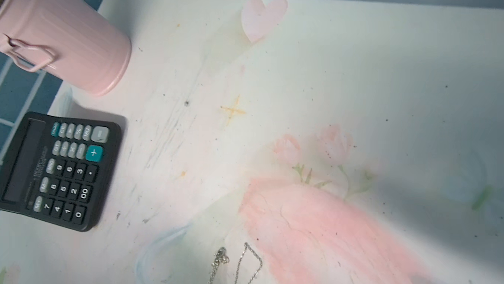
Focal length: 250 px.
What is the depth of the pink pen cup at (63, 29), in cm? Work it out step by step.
True size: about 8.4 cm
Edges: (39, 69), (82, 0)
Size in the image = sqrt((82 - 39)^2 + (69 - 0)^2) = 81 px
Distance = focal length * true size / size in the image = 250 * 8.4 / 81 = 25.9 cm
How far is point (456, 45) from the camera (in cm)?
17.2
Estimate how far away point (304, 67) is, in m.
0.22
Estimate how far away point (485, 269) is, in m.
0.14
